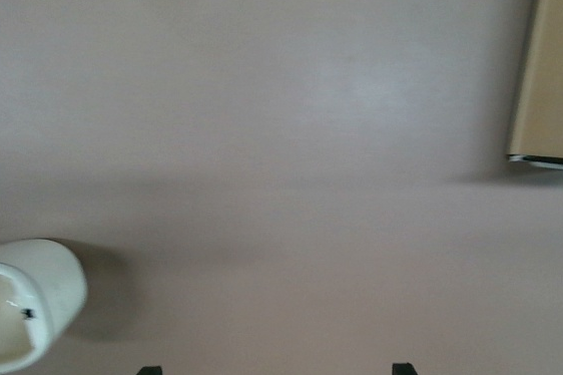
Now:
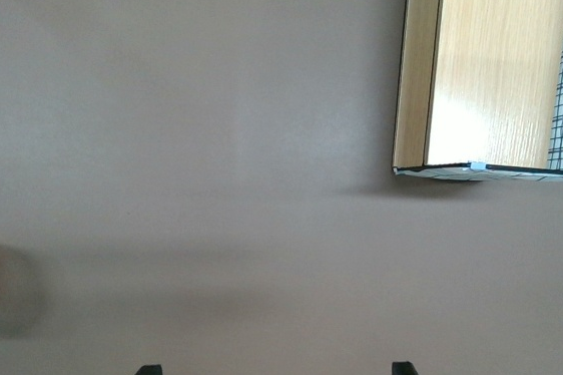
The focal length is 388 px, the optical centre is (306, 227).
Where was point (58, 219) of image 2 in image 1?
[152, 215]
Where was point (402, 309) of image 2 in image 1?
[500, 295]
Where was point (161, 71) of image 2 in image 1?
[267, 46]
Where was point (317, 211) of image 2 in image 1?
[426, 200]
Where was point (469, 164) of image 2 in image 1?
out of view
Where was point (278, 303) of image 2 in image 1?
[383, 294]
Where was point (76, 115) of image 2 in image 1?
[170, 98]
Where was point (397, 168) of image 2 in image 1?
[516, 157]
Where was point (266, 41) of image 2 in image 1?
[384, 12]
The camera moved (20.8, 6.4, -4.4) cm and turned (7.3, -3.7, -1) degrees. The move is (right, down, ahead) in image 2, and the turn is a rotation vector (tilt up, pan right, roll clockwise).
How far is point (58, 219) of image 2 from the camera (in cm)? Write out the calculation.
Same point in image 1: (152, 215)
Lens distortion: small
Corrected for the turn = (152, 215) rotated by (-7.3, 3.7, 1) degrees = (180, 262)
Parallax in x = 180 - 58 = 122 px
Pixels from centre = 180 - 306 = -126 px
Depth = (focal length * move right - pixels from centre * move ahead) / parallax = (388 * 20.8 - (-126) * (-4.4)) / 122 = (8070.4 - 554.4) / 122 = 7516 / 122 = 61.6 cm
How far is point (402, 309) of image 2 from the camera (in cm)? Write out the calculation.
Same point in image 1: (500, 295)
Lens distortion: small
Corrected for the turn = (500, 295) rotated by (-7.3, 3.7, 1) degrees = (538, 355)
Parallax in x = 538 - 402 = 136 px
Pixels from centre = 538 - 306 = 232 px
Depth = (focal length * move right - pixels from centre * move ahead) / parallax = (388 * 20.8 - 232 * (-4.4)) / 136 = (8070.4 - (-1020.8)) / 136 = 9091.2 / 136 = 66.8 cm
